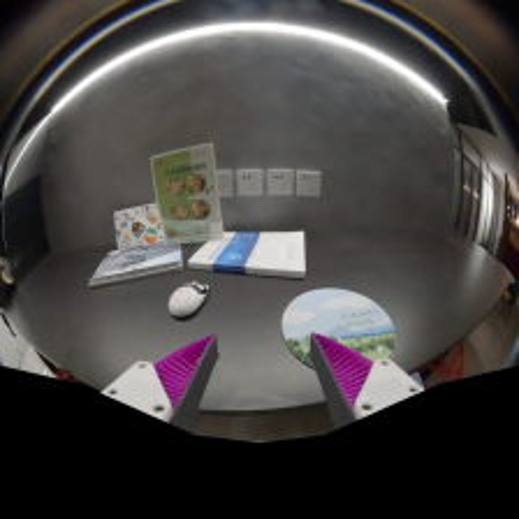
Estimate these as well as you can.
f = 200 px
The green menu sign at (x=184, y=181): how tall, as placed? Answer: 31.1 cm
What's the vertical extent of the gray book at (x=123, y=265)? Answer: 2.6 cm
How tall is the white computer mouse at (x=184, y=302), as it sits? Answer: 3.6 cm
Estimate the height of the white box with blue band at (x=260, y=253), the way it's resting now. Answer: 3.2 cm
